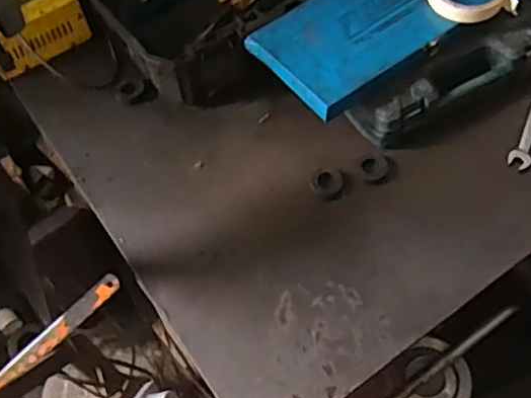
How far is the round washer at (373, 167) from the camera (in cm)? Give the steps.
Opposite edges: (359, 168), (390, 168)
True size ≈ 3.7 cm
Size in pixels = 390 − 359 = 31 px
Focal length ≈ 610 px
Depth = focal length × true size ÷ size in pixels = 610 × 3.7 ÷ 31 = 72.8 cm
